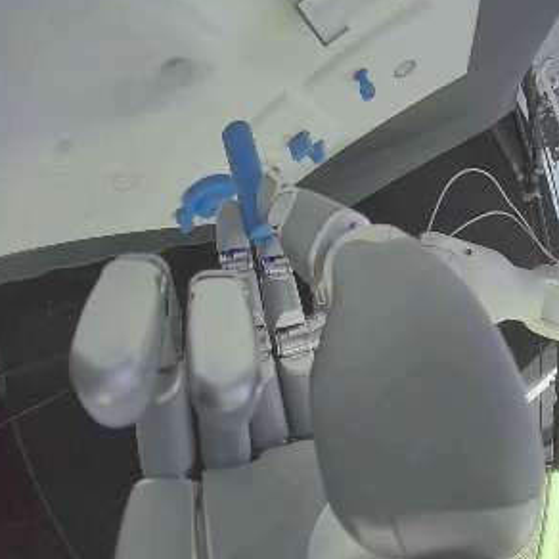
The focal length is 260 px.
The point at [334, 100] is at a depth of 8.5in.
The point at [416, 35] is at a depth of 6.1in.
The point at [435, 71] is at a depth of 8.4in.
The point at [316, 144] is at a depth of 10.9in.
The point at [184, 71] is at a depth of 5.3in.
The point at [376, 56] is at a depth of 6.7in.
